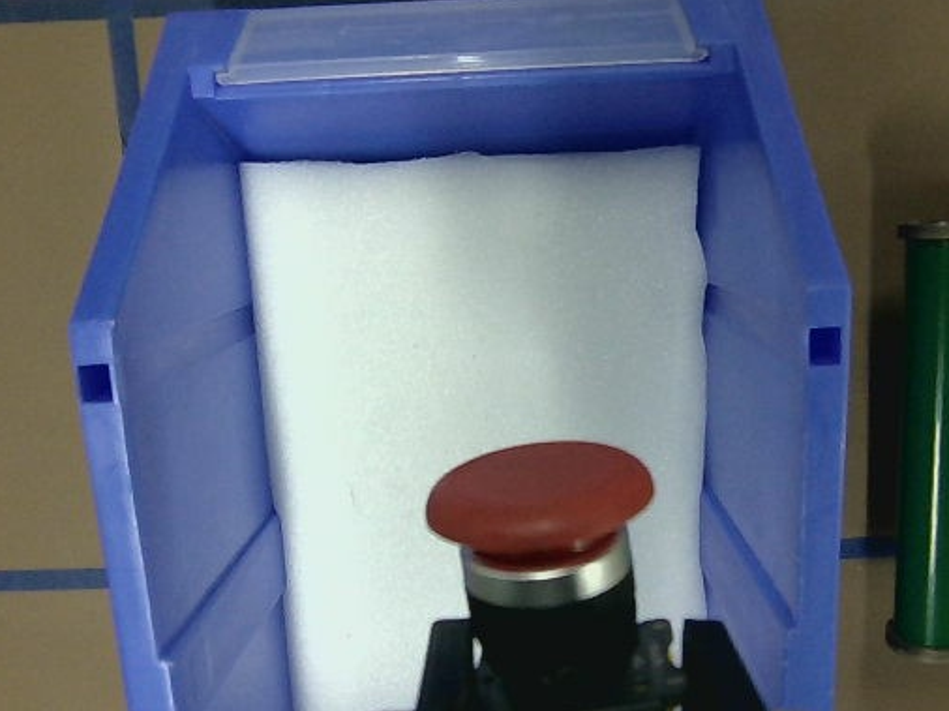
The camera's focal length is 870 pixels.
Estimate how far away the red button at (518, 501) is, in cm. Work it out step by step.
Actual size ≈ 4.0 cm
Opposite edges: (427, 508), (652, 493)
Size in the image = sqrt((652 - 427)^2 + (508 - 493)^2) = 225 px
Depth = focal length * actual size / size in the image = 870 * 4.0 / 225 = 15.5 cm
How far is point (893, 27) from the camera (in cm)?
34.5
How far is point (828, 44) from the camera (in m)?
0.345
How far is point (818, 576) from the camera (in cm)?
23.8
